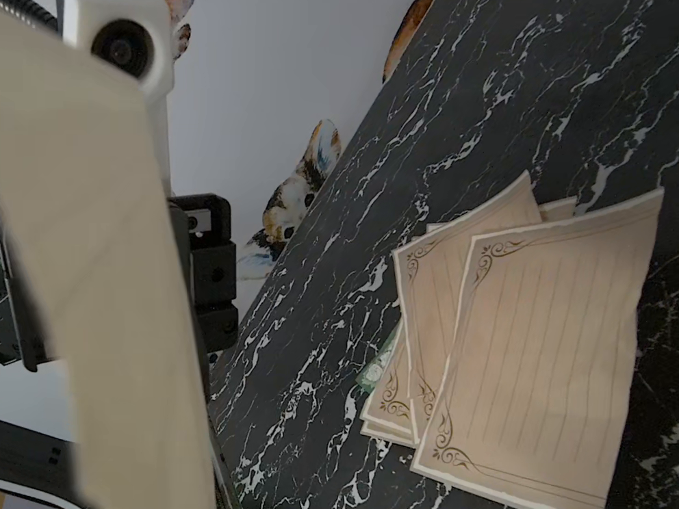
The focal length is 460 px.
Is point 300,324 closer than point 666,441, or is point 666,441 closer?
point 666,441

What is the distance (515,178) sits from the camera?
46.2cm

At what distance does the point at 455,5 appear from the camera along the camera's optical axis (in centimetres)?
70.0

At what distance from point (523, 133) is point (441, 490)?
0.304m

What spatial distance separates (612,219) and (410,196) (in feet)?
0.800

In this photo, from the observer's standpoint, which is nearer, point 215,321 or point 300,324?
point 215,321

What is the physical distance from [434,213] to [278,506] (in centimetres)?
32.9

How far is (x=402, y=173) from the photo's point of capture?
600 millimetres

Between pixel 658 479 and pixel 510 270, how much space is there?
5.85 inches

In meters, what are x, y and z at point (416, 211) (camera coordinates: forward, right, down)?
(0.542, 0.075, -0.040)

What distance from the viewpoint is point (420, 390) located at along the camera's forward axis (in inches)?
15.32

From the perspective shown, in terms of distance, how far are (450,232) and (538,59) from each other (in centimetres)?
18.7

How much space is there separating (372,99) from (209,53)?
278 mm

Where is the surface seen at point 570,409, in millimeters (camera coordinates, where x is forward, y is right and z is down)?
(304, 130, 87)

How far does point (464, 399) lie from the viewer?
35.6cm

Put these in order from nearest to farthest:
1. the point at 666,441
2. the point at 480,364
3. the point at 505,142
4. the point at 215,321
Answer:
the point at 215,321 < the point at 666,441 < the point at 480,364 < the point at 505,142

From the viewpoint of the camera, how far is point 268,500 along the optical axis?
48.0cm

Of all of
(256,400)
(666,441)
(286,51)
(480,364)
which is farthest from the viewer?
(286,51)

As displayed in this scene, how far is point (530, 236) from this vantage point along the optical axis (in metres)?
0.385

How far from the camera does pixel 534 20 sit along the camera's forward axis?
555 mm

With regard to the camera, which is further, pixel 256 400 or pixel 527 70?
pixel 256 400

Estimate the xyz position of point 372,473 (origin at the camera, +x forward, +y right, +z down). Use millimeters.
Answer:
(405, 26, 179)

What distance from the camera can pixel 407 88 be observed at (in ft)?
2.270
